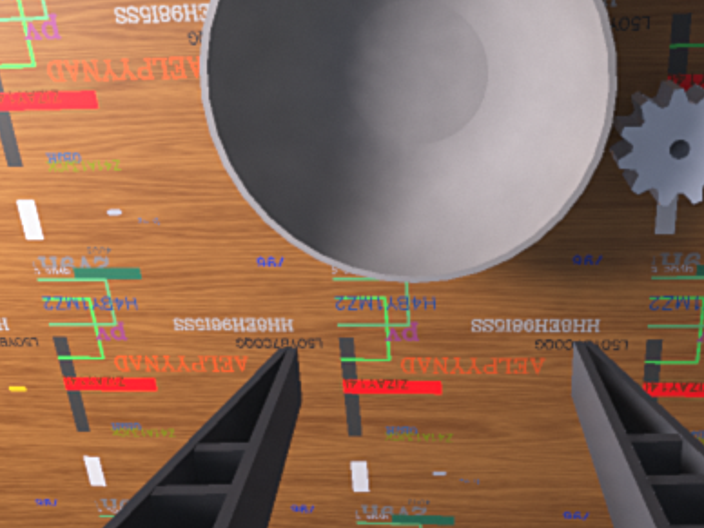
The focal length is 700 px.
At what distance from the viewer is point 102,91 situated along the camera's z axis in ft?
1.15

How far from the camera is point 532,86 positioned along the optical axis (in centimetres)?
30.0

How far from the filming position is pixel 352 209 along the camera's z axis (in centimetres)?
32.6

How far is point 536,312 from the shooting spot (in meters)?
0.36

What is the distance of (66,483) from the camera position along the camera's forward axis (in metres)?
0.46

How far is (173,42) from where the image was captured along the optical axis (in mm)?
334

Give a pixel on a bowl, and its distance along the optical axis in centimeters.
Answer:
(407, 71), 31.5 centimeters

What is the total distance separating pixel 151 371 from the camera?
414 millimetres

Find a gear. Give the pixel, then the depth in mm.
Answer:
[684,155], 291 mm

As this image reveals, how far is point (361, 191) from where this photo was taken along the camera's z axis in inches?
12.97

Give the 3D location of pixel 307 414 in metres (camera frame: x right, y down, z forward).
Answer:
(-0.024, 0.085, 0.408)
